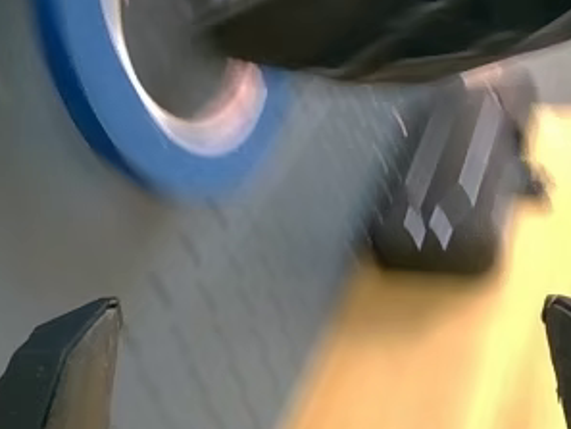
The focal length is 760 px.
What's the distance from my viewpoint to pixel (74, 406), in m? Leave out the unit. 0.101
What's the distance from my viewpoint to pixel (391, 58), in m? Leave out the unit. 0.199
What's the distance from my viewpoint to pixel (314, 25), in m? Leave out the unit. 0.198
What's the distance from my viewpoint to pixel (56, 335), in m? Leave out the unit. 0.109
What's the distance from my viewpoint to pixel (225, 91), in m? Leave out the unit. 0.297
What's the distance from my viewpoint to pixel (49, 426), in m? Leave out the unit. 0.090
